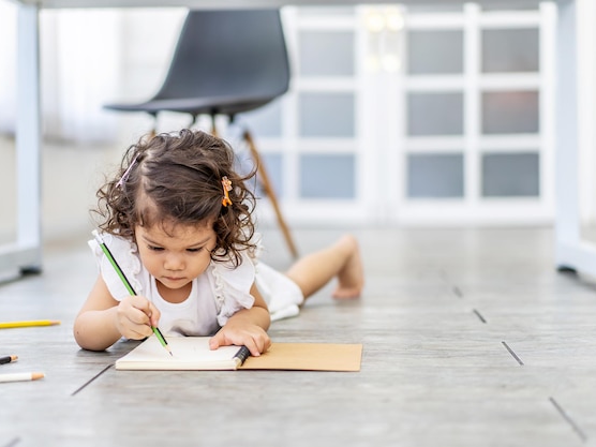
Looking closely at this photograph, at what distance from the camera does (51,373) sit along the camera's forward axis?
1.12 metres

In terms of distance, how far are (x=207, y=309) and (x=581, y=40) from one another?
382cm

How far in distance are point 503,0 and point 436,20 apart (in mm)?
2414

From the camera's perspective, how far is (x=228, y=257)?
1325 mm

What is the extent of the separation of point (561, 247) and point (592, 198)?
2536 millimetres

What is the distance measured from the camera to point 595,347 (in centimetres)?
126

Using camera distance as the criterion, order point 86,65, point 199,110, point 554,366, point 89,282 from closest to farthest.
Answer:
point 554,366, point 89,282, point 199,110, point 86,65

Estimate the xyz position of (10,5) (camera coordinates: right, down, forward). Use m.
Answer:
(-1.05, -0.79, 3.20)

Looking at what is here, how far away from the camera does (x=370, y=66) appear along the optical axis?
454cm

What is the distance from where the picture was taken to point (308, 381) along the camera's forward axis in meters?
1.05

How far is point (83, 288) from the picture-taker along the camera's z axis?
2035mm

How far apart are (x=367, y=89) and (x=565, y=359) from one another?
11.5 ft

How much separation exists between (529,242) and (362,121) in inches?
58.7

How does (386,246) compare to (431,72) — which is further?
(431,72)

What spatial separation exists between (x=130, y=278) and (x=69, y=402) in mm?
352

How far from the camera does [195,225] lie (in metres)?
1.19

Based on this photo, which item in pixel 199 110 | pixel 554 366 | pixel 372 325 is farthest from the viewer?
pixel 199 110

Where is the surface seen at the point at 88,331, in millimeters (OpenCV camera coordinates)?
(-295, 153, 1239)

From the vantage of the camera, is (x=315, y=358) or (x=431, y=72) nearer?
(x=315, y=358)

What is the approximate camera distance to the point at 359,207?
15.2 feet

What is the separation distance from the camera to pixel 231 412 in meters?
0.91

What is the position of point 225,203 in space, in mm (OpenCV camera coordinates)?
(-101, -29, 1233)

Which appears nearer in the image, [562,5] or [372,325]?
[372,325]
